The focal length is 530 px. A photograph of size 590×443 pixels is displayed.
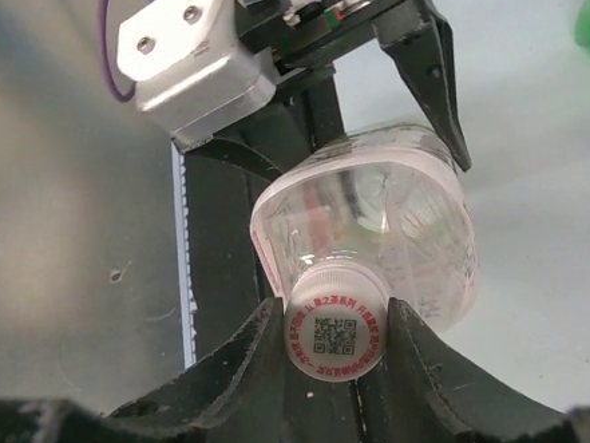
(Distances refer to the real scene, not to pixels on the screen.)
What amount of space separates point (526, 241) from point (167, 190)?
312 mm

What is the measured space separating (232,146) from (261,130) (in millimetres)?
29

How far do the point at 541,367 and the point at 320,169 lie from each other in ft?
0.841

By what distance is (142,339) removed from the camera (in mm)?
437

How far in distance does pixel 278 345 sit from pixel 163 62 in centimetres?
10.6

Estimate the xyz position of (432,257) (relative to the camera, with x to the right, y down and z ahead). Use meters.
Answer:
(0.050, 0.013, 0.185)

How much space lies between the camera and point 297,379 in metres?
0.389

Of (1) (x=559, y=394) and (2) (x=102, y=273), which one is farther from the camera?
(2) (x=102, y=273)

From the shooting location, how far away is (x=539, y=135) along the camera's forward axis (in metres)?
0.414

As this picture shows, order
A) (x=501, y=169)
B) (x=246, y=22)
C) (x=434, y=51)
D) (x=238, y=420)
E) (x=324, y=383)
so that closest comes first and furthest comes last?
(x=238, y=420) → (x=246, y=22) → (x=434, y=51) → (x=324, y=383) → (x=501, y=169)

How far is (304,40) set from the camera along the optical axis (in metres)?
0.211

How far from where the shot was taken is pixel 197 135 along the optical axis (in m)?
0.189

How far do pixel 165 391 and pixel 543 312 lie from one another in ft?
1.127

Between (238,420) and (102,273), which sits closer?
(238,420)

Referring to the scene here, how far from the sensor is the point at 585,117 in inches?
16.11

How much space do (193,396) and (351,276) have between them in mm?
69

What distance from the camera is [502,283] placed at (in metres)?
0.376

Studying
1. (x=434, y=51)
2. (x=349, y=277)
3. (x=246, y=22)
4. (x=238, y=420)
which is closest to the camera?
(x=238, y=420)

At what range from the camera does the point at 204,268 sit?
1.462 feet

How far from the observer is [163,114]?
17.8cm

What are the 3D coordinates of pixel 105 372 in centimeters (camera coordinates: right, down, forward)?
(-15.4, 12.4, 43.5)

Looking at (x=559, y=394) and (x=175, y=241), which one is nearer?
(x=559, y=394)

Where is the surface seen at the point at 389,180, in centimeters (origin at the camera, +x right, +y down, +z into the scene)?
(3.4, -1.5, 18.4)
